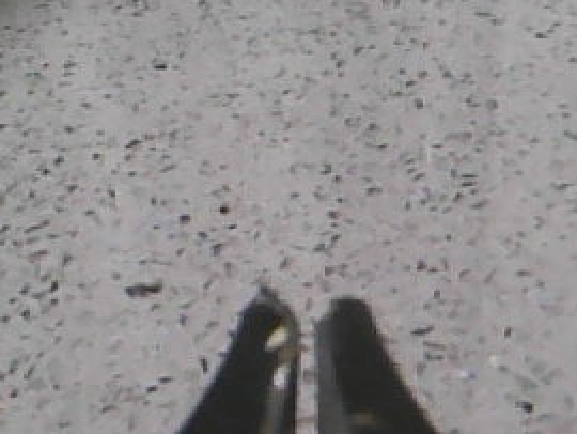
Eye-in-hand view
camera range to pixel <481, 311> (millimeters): 171
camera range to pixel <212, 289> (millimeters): 177
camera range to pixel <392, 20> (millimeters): 233
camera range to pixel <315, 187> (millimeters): 194
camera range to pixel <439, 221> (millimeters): 186
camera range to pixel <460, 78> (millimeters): 216
